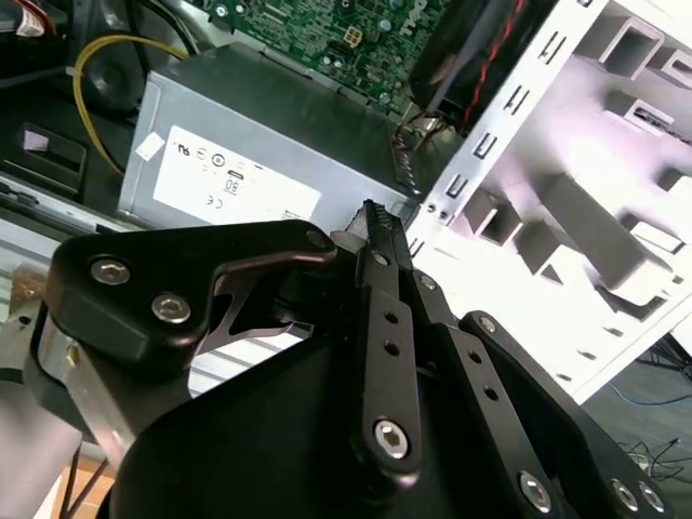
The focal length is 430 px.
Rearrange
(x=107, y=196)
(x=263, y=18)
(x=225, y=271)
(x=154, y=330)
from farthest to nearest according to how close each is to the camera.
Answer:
(x=263, y=18)
(x=107, y=196)
(x=225, y=271)
(x=154, y=330)

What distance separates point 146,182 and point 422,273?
158 millimetres

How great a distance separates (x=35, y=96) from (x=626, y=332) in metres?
0.588

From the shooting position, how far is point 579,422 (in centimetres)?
9.4

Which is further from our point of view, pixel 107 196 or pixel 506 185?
pixel 506 185

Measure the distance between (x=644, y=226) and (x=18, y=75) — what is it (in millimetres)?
496

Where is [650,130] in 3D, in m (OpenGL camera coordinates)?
(0.228, 0.094, -0.315)

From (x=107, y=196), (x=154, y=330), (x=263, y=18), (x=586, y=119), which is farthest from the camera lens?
(x=586, y=119)

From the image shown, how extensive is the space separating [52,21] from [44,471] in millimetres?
386

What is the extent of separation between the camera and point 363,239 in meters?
0.143

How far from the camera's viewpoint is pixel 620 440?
1840mm

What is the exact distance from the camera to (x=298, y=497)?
0.059 meters

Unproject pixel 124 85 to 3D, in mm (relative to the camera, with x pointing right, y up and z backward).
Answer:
(-176, 137, -341)

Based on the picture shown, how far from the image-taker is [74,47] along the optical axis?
0.322m

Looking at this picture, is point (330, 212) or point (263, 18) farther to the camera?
point (263, 18)

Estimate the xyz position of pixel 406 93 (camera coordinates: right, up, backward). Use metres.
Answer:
(0.047, 0.124, -0.326)

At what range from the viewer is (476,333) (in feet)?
0.385

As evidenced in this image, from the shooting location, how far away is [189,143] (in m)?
0.207

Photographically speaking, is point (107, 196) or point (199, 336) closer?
point (199, 336)

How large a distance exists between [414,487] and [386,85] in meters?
0.306

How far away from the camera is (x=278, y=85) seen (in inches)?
10.63

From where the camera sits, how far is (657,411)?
173.8 centimetres

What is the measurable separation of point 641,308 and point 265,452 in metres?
0.440
